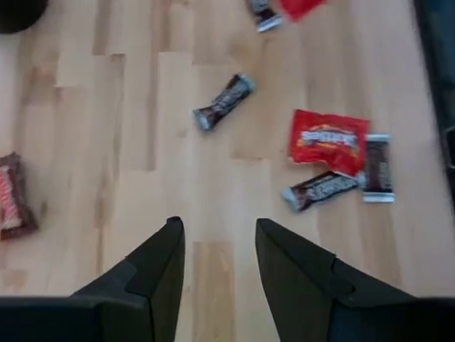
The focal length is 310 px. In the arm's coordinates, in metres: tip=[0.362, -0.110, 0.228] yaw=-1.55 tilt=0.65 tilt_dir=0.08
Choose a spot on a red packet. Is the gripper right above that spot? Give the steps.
Red packet: pixel (328, 135)
Spot straight below the gripper: (212, 259)
Error right in the picture ≈ 0.129 m
Error up in the picture ≈ 0.128 m
Picture right, in the arm's axes = (cos(yaw), sin(yaw)) = (cos(-1.55), sin(-1.55)) = (0.021, -1.000)
Picture up, in the arm's axes = (-sin(yaw), cos(yaw)) = (1.000, 0.021)
Move = error right * picture right + error up * picture up = 0.129 * (0.021, -1.000) + 0.128 * (1.000, 0.021) = (0.131, -0.126) m
New position = tip + move = (0.362, -0.110) + (0.131, -0.126) = (0.493, -0.236) m
Distance to move = sqrt(0.131^2 + (-0.126)^2) = 0.182 m
Lined up (within 0.02 m)? 0.182 >= 0.02, so no
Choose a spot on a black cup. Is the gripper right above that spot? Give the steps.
Black cup: pixel (7, 15)
Spot straight below the gripper: (212, 259)
Error right in the picture ≈ -0.251 m
Error up in the picture ≈ 0.292 m
Picture right, in the arm's axes = (cos(yaw), sin(yaw)) = (cos(-1.55), sin(-1.55)) = (0.021, -1.000)
Picture up, in the arm's axes = (-sin(yaw), cos(yaw)) = (1.000, 0.021)
Move = error right * picture right + error up * picture up = -0.251 * (0.021, -1.000) + 0.292 * (1.000, 0.021) = (0.287, 0.257) m
New position = tip + move = (0.362, -0.110) + (0.287, 0.257) = (0.649, 0.147) m
Distance to move = sqrt(0.287^2 + 0.257^2) = 0.385 m
Lined up (within 0.02 m)? 0.385 >= 0.02, so no
